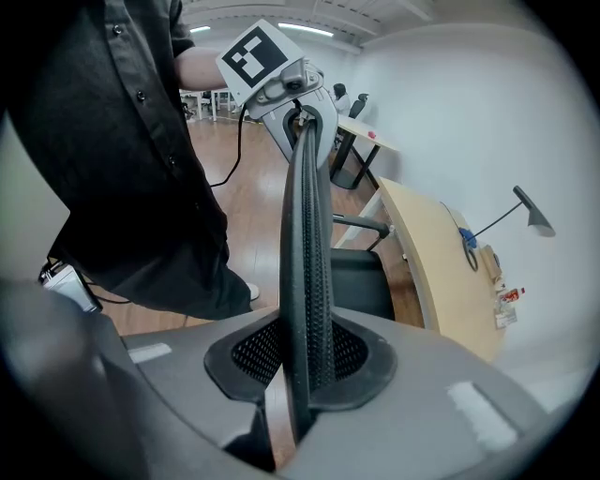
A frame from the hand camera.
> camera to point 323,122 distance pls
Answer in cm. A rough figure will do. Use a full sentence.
The depth at point 323,122 is 15 cm.
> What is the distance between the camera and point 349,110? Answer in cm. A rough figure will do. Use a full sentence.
The depth at point 349,110 is 214 cm.
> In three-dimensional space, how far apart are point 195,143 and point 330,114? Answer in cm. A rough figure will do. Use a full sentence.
The distance separating point 195,143 and point 330,114 is roughly 283 cm.
